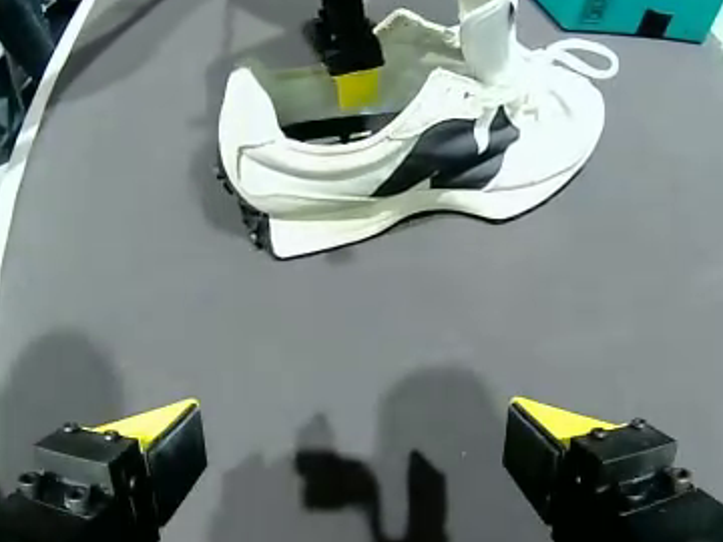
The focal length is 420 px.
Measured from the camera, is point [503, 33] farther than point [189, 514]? No
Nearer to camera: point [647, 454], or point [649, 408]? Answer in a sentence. Comparing how far point [647, 454] and point [649, 408] are from the camera, the nearer is point [647, 454].
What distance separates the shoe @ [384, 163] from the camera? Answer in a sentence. Relative to the camera, the shoe @ [384, 163] sits at a depth of 22.4 cm.
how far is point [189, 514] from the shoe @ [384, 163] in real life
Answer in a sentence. Taking depth into account, the shoe @ [384, 163] and point [189, 514] are 23.8 cm apart.
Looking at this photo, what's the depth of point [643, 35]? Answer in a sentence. Relative to the camera, point [643, 35] sits at a depth of 40.6 cm.
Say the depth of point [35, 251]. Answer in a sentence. The range from the camera to point [35, 251] is 29.4 cm.
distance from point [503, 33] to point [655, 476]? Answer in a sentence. The direct distance between point [503, 33] and point [655, 476] works out to 20.1 cm.
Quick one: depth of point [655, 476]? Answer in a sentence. Seen from the camera, point [655, 476] lies at a depth of 6.3 cm.
